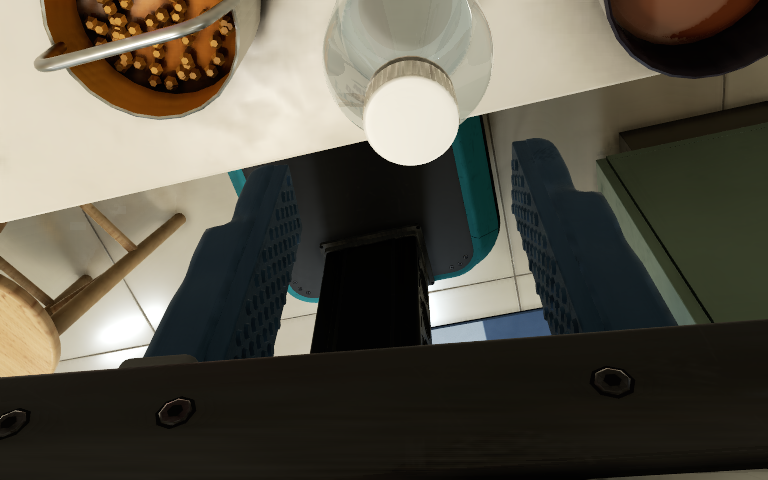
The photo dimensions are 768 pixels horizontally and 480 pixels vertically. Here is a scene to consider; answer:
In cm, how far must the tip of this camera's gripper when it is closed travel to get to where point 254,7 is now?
23.1

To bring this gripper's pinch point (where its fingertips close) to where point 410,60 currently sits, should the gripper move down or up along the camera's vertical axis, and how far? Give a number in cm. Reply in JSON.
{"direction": "up", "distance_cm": 4.6}

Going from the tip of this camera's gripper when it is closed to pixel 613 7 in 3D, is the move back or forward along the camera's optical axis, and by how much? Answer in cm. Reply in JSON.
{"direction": "forward", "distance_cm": 17.7}

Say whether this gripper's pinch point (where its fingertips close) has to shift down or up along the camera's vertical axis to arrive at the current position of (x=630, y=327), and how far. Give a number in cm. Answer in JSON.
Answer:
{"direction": "down", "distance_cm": 2.7}

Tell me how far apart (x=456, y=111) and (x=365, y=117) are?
30 mm

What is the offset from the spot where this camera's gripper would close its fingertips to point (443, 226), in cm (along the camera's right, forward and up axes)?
(9.8, 90.8, 0.9)

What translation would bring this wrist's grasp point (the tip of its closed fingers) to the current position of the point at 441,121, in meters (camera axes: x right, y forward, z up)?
(0.014, 0.040, 0.025)

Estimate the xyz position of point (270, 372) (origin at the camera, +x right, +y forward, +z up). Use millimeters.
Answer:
(-14, 77, -16)

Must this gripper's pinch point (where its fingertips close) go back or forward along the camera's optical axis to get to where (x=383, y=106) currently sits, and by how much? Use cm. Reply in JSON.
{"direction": "forward", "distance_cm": 3.8}

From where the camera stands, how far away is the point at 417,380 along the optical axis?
73mm

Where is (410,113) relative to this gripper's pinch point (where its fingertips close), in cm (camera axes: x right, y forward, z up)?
(0.4, 3.9, 2.7)

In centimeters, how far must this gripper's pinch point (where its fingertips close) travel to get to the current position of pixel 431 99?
4.9

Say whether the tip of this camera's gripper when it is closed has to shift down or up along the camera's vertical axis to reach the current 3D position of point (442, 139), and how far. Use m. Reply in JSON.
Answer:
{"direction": "up", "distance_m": 0.019}

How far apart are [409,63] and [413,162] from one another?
0.033 meters

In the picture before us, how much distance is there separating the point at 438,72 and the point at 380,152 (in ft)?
0.106

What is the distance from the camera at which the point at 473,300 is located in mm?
1502

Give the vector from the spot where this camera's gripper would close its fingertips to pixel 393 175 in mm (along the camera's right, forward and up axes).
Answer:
(11, 856, 92)

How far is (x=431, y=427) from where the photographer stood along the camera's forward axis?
6.7 cm

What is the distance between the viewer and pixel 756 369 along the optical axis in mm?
69

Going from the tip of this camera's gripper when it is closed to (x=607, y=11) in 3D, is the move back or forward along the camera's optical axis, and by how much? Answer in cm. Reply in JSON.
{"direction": "forward", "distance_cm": 14.4}
